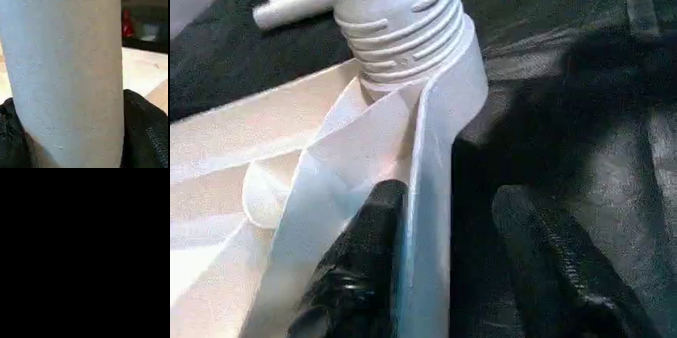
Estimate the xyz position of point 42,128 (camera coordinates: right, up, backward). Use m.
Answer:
(-0.013, -0.014, -0.073)

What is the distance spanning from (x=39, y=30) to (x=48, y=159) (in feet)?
0.14

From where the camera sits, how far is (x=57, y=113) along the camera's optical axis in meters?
0.07

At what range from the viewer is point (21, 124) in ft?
0.26

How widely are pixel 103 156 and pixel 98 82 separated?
0.087 feet

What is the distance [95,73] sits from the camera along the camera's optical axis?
0.07m

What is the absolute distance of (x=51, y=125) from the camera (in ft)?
0.23

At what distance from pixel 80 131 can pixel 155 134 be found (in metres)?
0.02

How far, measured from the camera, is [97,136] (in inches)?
2.99

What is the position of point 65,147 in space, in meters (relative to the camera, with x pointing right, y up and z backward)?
(-0.006, -0.020, -0.074)

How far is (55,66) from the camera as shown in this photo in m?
0.07

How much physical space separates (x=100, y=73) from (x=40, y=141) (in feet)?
0.10

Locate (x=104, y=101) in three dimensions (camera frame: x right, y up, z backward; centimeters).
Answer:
(0.6, -0.5, -7.3)

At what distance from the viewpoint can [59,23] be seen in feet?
0.20

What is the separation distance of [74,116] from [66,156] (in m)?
0.01

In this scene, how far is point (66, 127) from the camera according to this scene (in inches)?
2.82

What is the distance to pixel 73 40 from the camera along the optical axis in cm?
6.3

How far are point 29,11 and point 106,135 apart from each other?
45 millimetres
